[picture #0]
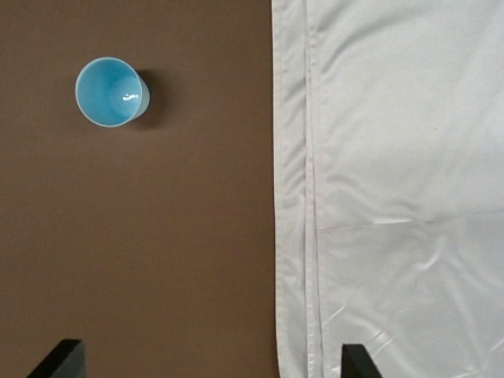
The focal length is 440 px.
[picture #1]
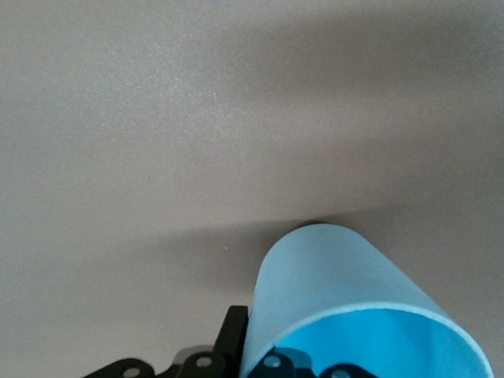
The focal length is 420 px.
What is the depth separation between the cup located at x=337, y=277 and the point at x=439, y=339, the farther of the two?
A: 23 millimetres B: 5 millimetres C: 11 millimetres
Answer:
A
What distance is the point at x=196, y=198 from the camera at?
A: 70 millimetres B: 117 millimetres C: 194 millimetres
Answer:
C
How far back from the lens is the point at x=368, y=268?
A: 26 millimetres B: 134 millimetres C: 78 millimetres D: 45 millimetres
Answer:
B
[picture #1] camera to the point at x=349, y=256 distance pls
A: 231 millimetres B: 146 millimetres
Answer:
B
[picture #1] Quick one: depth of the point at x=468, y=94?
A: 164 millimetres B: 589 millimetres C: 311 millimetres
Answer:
A
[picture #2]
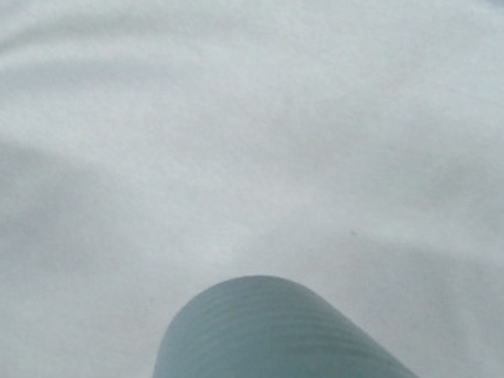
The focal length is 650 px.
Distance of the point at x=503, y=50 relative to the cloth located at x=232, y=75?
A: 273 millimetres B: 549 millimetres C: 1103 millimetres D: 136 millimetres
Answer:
D
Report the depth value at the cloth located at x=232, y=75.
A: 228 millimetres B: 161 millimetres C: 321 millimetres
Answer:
C
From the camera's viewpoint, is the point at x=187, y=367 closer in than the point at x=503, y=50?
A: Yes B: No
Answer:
A
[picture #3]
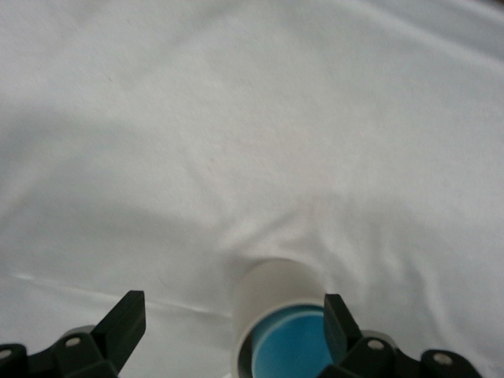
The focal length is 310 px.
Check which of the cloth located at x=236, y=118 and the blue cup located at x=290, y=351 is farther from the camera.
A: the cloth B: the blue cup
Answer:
A
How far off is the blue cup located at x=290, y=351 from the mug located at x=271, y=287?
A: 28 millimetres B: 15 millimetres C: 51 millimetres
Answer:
C
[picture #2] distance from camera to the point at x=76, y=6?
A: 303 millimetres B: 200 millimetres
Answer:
A
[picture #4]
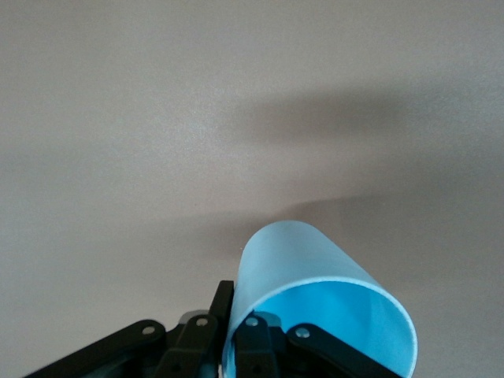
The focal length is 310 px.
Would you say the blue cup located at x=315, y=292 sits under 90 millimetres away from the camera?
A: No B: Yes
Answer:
A
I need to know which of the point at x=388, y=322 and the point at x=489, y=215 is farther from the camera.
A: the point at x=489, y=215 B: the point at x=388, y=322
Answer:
A
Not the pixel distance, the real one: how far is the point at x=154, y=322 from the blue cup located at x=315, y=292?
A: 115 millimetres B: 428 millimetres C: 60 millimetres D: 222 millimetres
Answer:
A
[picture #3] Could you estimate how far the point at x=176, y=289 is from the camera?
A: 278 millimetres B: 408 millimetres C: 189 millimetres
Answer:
A
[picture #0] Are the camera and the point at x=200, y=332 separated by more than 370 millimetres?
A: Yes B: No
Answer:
A
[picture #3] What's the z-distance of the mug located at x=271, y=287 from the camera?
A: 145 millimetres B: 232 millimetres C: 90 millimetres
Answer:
B
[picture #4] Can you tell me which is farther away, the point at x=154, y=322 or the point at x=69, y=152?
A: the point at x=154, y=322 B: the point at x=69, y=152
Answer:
B
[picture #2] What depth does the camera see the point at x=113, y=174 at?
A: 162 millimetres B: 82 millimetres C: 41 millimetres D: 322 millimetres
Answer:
D
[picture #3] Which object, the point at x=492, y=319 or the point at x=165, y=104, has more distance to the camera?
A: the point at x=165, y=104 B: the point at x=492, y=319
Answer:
B
